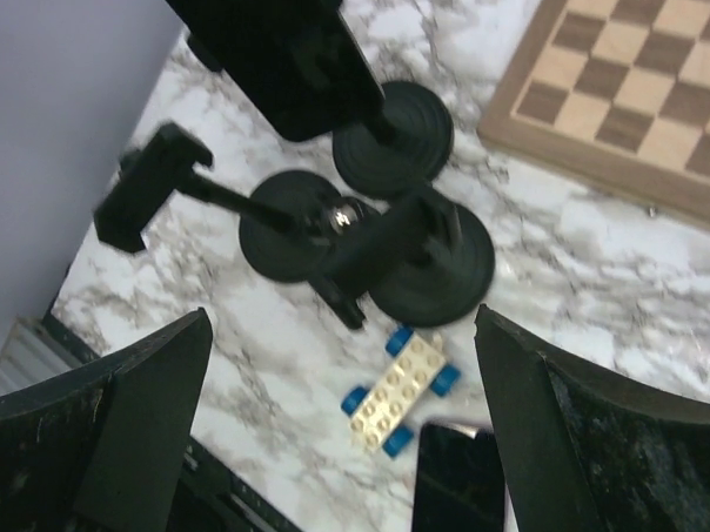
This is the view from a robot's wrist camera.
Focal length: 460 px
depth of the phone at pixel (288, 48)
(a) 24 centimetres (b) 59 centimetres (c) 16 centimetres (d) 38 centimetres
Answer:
a
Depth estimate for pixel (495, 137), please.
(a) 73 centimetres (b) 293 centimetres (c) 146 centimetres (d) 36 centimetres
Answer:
d
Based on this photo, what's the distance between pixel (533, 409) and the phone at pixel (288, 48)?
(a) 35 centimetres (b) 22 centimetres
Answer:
b
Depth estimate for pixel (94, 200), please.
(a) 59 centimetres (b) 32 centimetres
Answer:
a
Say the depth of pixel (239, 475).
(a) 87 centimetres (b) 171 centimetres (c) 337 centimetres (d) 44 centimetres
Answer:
d
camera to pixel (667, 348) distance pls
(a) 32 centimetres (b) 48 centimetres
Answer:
a
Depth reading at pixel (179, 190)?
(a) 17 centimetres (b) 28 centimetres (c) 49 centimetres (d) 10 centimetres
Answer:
b
